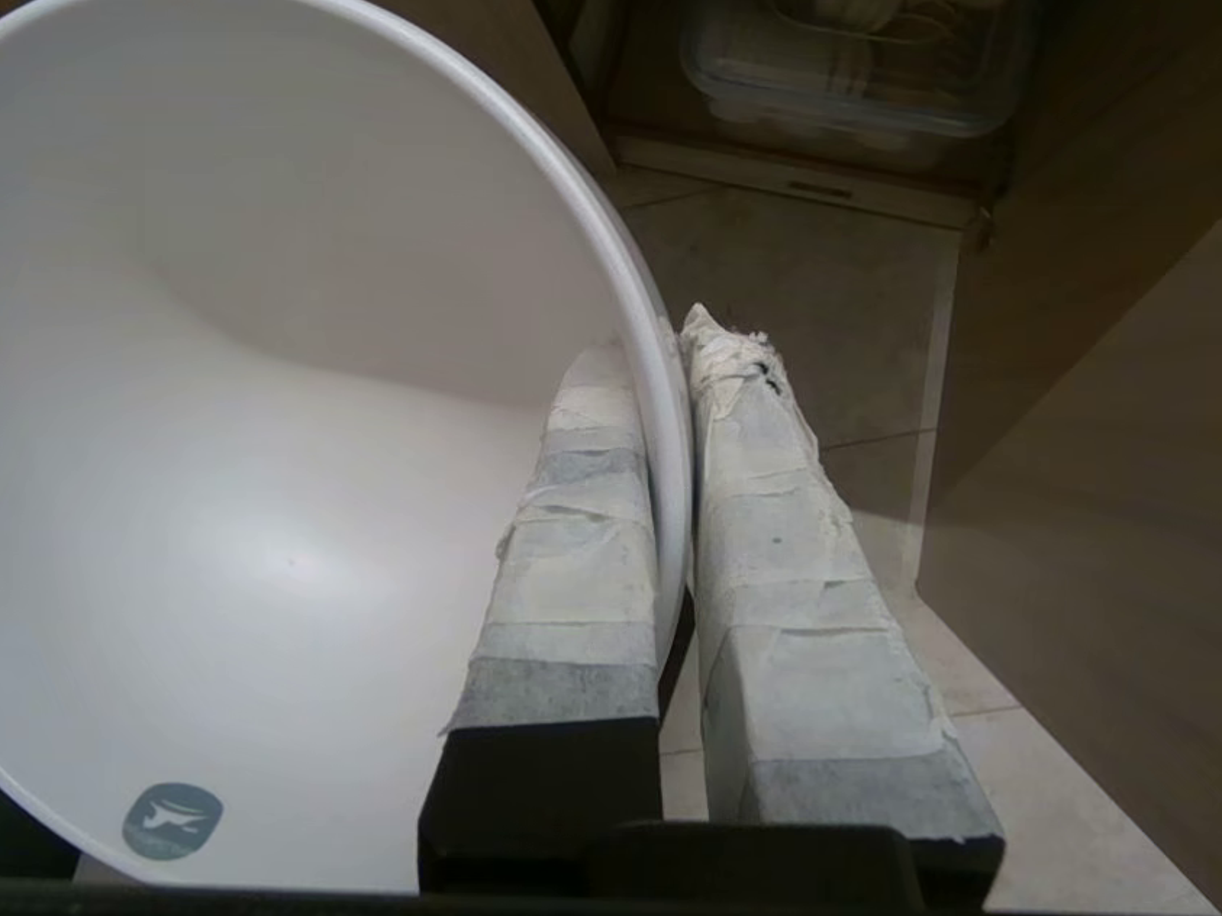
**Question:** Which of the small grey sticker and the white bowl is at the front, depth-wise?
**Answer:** the small grey sticker

